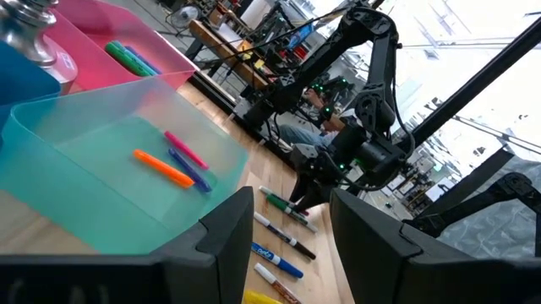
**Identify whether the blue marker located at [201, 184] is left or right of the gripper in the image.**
My answer: left.

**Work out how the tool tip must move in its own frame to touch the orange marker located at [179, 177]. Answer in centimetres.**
The TCP reaches the orange marker located at [179, 177] after a tool-frame translation of 13.7 centimetres left, 10.1 centimetres down and 24.2 centimetres forward.

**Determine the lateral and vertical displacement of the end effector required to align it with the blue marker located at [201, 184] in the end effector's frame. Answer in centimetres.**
In gripper coordinates, pointing the fingers straight at the blue marker located at [201, 184] calls for a shift of 11.5 centimetres left and 12.2 centimetres down.

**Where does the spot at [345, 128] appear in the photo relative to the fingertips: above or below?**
The spot at [345, 128] appears above the fingertips in the photo.

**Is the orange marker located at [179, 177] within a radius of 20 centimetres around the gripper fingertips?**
no

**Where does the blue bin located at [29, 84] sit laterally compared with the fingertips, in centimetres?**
For the blue bin located at [29, 84]: 23.1 centimetres left.

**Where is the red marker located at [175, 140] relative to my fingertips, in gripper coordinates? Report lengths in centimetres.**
The TCP reaches the red marker located at [175, 140] after a tool-frame translation of 16.5 centimetres left, 7.1 centimetres down and 31.8 centimetres forward.

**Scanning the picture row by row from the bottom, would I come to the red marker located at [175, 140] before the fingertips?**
No.

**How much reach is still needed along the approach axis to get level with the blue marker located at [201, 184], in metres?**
Around 0.266 metres to go.

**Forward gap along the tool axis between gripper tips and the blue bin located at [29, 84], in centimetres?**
Still 15.5 centimetres.

